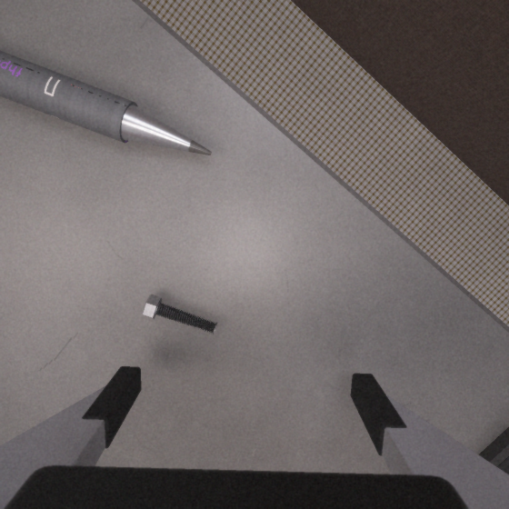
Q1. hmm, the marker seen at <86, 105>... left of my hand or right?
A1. left

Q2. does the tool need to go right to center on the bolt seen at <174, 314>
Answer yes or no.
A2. no

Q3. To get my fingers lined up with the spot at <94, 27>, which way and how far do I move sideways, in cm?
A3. 5.0 centimeters to the left

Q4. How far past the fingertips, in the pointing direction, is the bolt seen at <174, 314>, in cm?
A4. roughly 0.7 centimeters

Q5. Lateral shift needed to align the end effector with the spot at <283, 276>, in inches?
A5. 0.5 inches to the right

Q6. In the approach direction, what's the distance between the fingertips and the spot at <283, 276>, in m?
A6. roughly 0.012 meters

